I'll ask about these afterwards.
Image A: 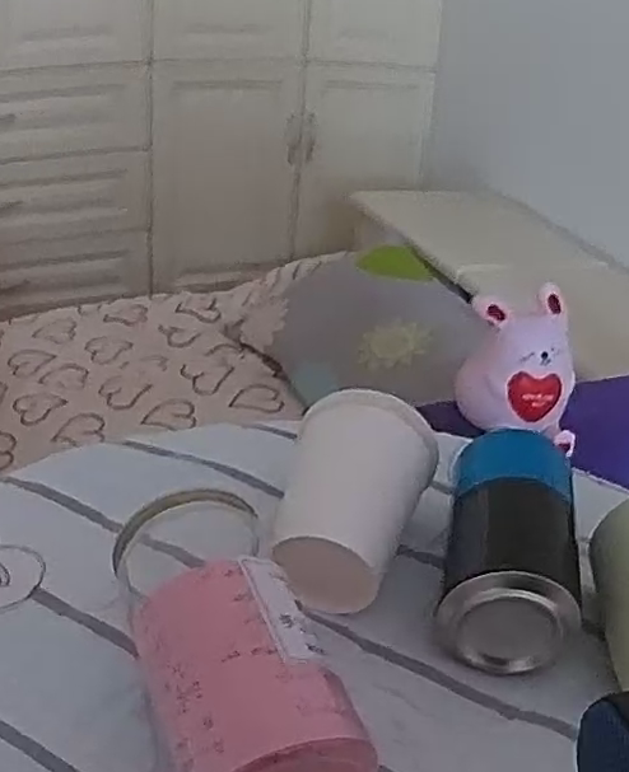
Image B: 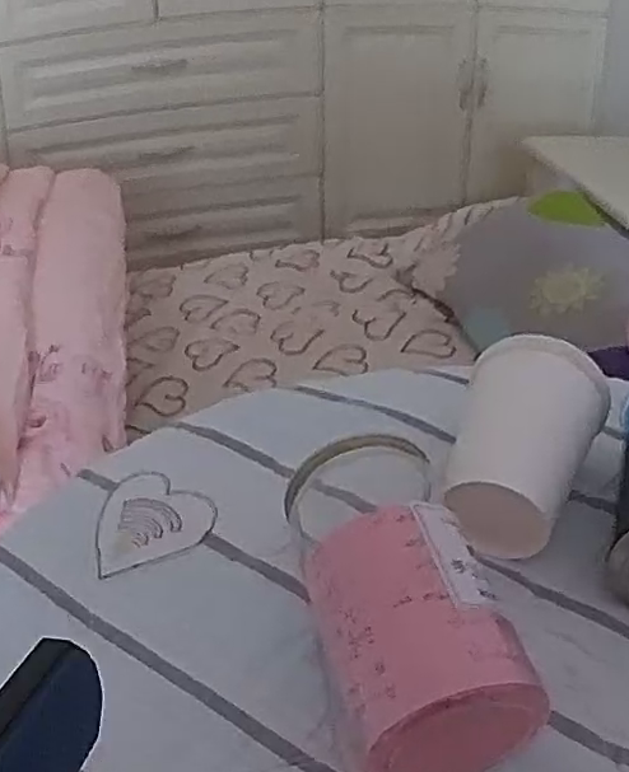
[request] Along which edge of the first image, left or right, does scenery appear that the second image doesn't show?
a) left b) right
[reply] b) right
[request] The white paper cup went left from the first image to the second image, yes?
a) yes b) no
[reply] b) no
